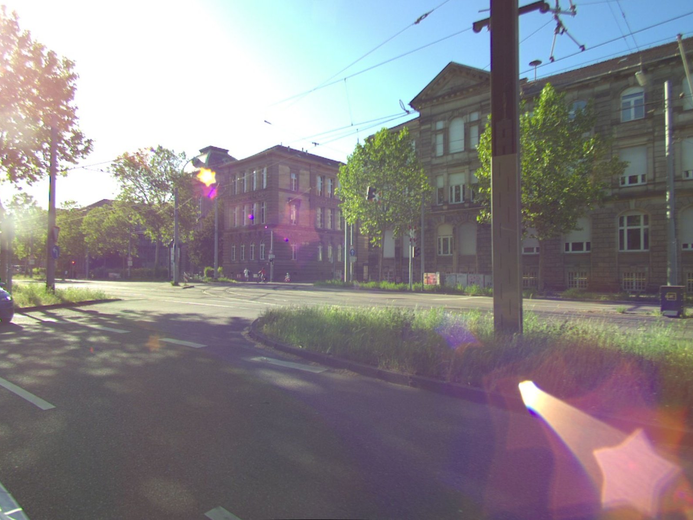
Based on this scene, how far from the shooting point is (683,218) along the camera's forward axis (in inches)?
1172

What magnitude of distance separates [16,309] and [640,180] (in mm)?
42719

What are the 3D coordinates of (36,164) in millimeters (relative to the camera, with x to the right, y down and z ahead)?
(-15808, -4731, 21066)

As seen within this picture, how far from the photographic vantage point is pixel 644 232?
3117 centimetres

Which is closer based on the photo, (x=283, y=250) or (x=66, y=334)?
(x=66, y=334)

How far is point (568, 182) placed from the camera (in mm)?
26748

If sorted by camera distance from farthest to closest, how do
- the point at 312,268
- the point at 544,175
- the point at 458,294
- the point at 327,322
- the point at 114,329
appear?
the point at 312,268, the point at 458,294, the point at 544,175, the point at 114,329, the point at 327,322

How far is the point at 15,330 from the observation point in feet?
33.1

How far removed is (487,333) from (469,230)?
31776 mm

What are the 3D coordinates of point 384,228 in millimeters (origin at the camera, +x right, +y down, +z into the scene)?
(3130, -2579, 36566)

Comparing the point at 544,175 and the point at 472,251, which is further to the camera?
the point at 472,251

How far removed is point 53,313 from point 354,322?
11.4m

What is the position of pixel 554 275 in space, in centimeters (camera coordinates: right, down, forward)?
(1596, 115, 3439)

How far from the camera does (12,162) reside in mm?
18389

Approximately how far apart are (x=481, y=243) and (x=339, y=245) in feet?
103

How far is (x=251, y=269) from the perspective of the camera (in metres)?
57.6

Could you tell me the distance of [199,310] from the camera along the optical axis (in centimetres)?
1447

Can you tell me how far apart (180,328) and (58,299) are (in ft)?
30.2

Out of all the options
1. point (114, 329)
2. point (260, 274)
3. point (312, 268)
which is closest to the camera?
point (114, 329)

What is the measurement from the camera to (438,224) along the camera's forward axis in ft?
131

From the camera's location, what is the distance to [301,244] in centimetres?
5924

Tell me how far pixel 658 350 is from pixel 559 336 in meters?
1.23

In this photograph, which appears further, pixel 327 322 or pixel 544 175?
pixel 544 175
